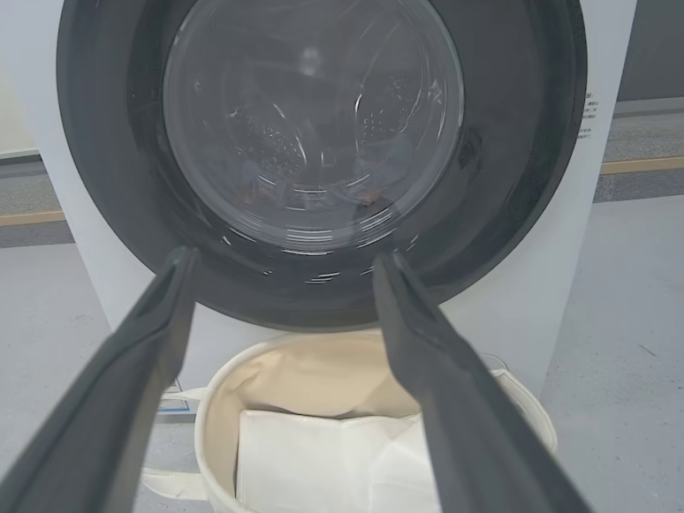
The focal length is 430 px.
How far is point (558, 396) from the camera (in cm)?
66.7
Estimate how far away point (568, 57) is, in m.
0.361
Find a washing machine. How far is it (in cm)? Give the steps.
Pixel: (316, 76)
Edge pixels: (39, 147), (604, 147)
Size in pixels = 604 - 39 = 565 px
Actual size ≈ 59.3 cm
Distance = focal length * actual size / size in pixels = 430 * 59.3 / 565 = 45.1 cm
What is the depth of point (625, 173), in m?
1.106
